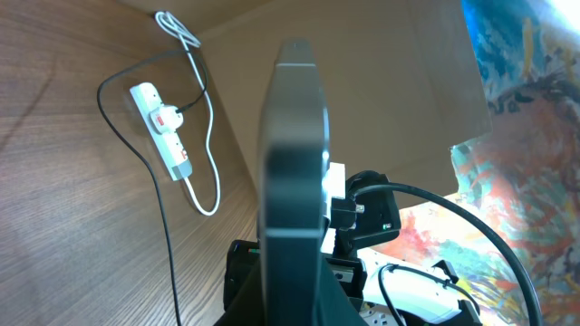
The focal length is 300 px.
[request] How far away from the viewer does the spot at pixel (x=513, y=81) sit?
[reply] Around 214.5 centimeters
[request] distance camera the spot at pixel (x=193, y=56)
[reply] Around 87.9 centimeters
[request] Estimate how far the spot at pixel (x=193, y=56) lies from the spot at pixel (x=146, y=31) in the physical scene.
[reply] Around 20.2 centimeters
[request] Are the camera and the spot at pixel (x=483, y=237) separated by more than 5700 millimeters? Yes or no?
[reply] No
